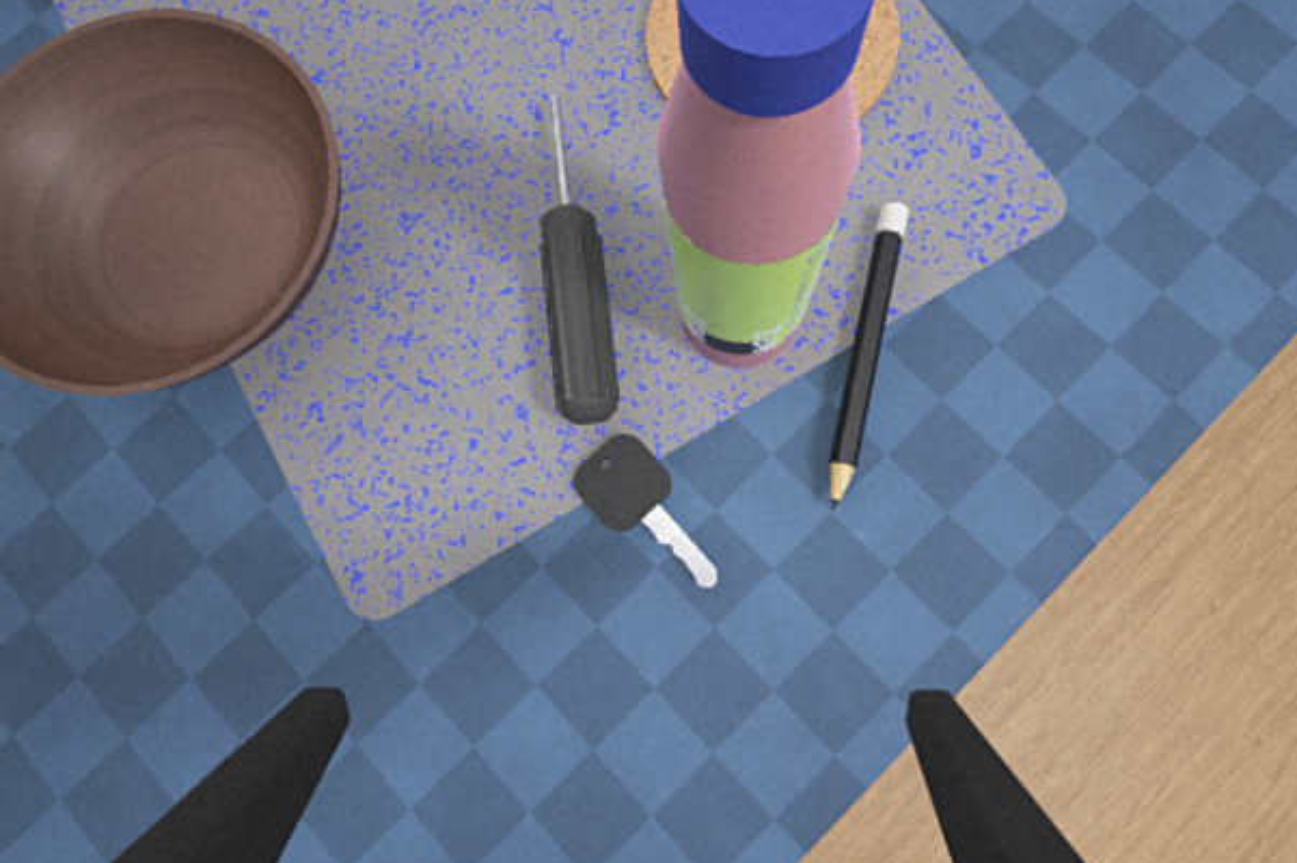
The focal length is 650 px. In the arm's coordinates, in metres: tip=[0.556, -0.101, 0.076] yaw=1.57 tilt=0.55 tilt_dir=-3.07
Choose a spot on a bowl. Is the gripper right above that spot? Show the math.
Bowl: pixel (156, 201)
Going straight down, the gripper lands at: (664, 645)
Offset right in the image ~ -0.183 m
Offset up in the image ~ 0.153 m
Image right, in the arm's axes = (cos(yaw), sin(yaw)) = (cos(1.57), sin(1.57)) = (0.001, 1.000)
Image up, in the arm's axes = (-sin(yaw), cos(yaw)) = (-1.000, 0.001)
Move = offset right * image right + offset up * image up = -0.183 * (0.001, 1.000) + 0.153 * (-1.000, 0.001) = (-0.153, -0.183) m
Goal = tip + move = (0.556, -0.101) + (-0.153, -0.183) = (0.403, -0.284) m
Length of the move = sqrt((-0.153)**2 + (-0.183)**2) = 0.239 m
Lined up (within 0.02 m)? 0.239 >= 0.02, so no
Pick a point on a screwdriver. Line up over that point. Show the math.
Screwdriver: pixel (577, 303)
Going straight down, the gripper lands at: (664, 645)
Offset right in the image ~ -0.027 m
Offset up in the image ~ 0.107 m
Image right, in the arm's axes = (cos(yaw), sin(yaw)) = (cos(1.57), sin(1.57)) = (0.001, 1.000)
Image up, in the arm's axes = (-sin(yaw), cos(yaw)) = (-1.000, 0.001)
Move = offset right * image right + offset up * image up = -0.027 * (0.001, 1.000) + 0.107 * (-1.000, 0.001) = (-0.107, -0.027) m
Goal = tip + move = (0.556, -0.101) + (-0.107, -0.027) = (0.449, -0.128) m
Length of the move = sqrt((-0.107)**2 + (-0.027)**2) = 0.110 m
Lined up already (within 0.02 m)? 0.110 >= 0.02, so no
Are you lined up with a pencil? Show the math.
Pencil: pixel (866, 348)
Going straight down, the gripper lands at: (664, 645)
Offset right in the image ~ 0.066 m
Offset up in the image ~ 0.095 m
Image right, in the arm's axes = (cos(yaw), sin(yaw)) = (cos(1.57), sin(1.57)) = (0.001, 1.000)
Image up, in the arm's axes = (-sin(yaw), cos(yaw)) = (-1.000, 0.001)
Move = offset right * image right + offset up * image up = 0.066 * (0.001, 1.000) + 0.095 * (-1.000, 0.001) = (-0.095, 0.066) m
Goal = tip + move = (0.556, -0.101) + (-0.095, 0.066) = (0.461, -0.035) m
Length of the move = sqrt((-0.095)**2 + 0.066**2) = 0.116 m
Lined up (within 0.02 m)? 0.116 >= 0.02, so no
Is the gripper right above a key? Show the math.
Key: pixel (635, 497)
Going straight down, the gripper lands at: (664, 645)
Offset right in the image ~ -0.009 m
Offset up in the image ~ 0.047 m
Image right, in the arm's axes = (cos(yaw), sin(yaw)) = (cos(1.57), sin(1.57)) = (0.001, 1.000)
Image up, in the arm's axes = (-sin(yaw), cos(yaw)) = (-1.000, 0.001)
Move = offset right * image right + offset up * image up = -0.009 * (0.001, 1.000) + 0.047 * (-1.000, 0.001) = (-0.047, -0.009) m
Goal = tip + move = (0.556, -0.101) + (-0.047, -0.009) = (0.509, -0.110) m
Length of the move = sqrt((-0.047)**2 + (-0.009)**2) = 0.048 m
Lined up (within 0.02 m)? 0.048 >= 0.02, so no
